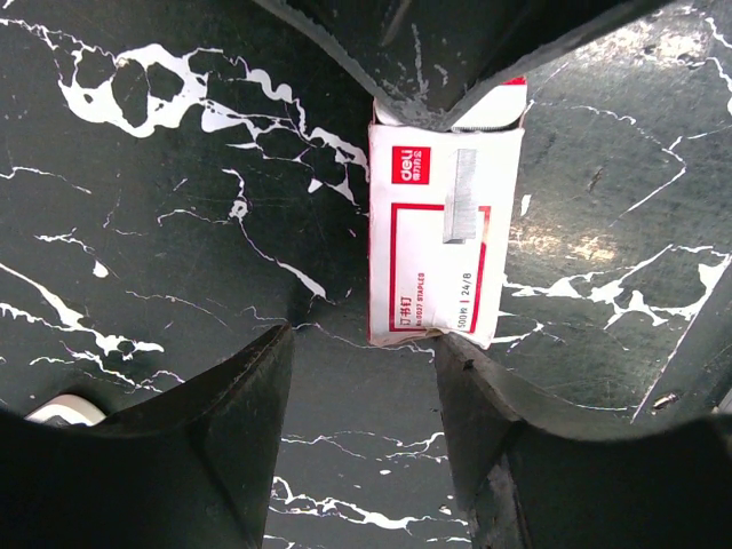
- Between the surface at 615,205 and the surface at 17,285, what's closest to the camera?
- The surface at 615,205.
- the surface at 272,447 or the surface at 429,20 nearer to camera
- The surface at 429,20.
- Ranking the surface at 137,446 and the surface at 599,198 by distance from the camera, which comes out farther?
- The surface at 599,198.
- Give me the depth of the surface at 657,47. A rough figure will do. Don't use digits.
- Eleven centimetres.
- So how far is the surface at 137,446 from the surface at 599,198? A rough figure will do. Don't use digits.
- Thirteen centimetres.
